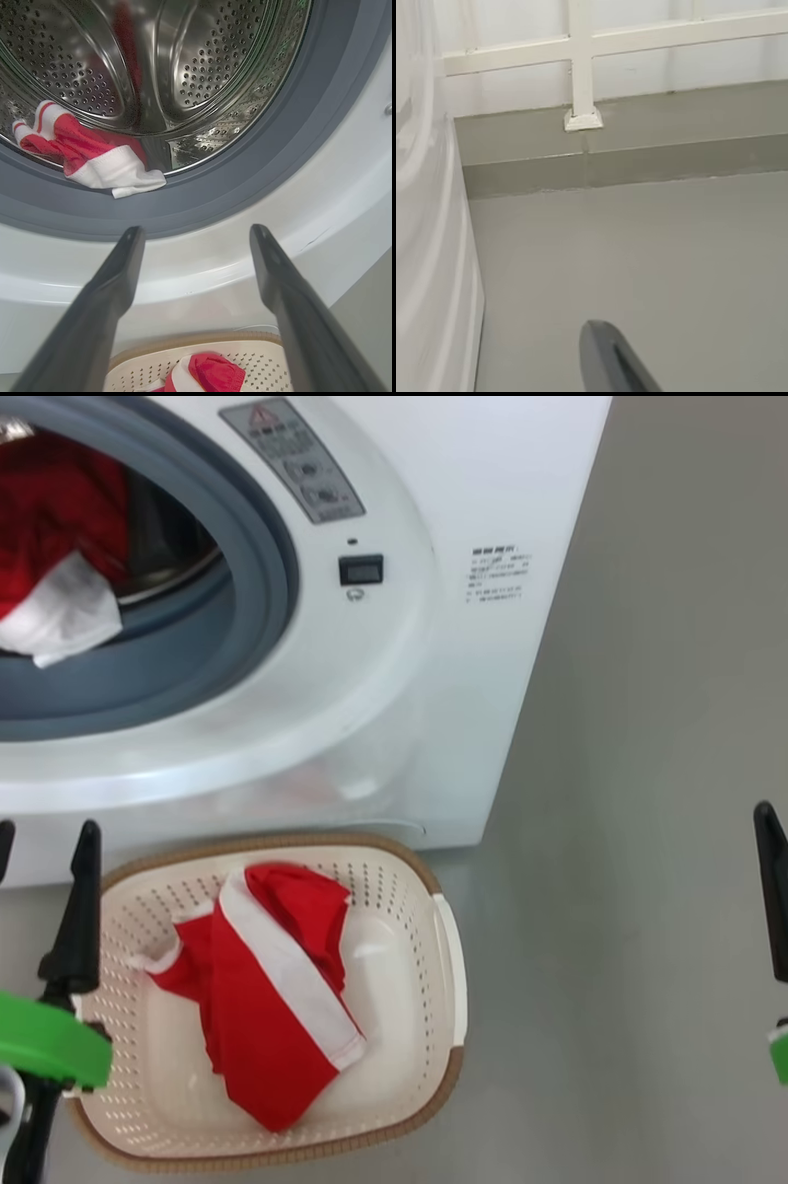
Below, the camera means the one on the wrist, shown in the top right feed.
Please compute the straight-line distance between the white railing at pixel (743,23) and the point at (675,265). (in inches) Round it. Roughly 19 inches.
Compare the white railing at pixel (743,23) with the point at (675,265): which one is closer to the camera? The point at (675,265), it seems.
Estimate how far from the lens the point at (587,243) is. (in inches) Round it. 35 inches or so.
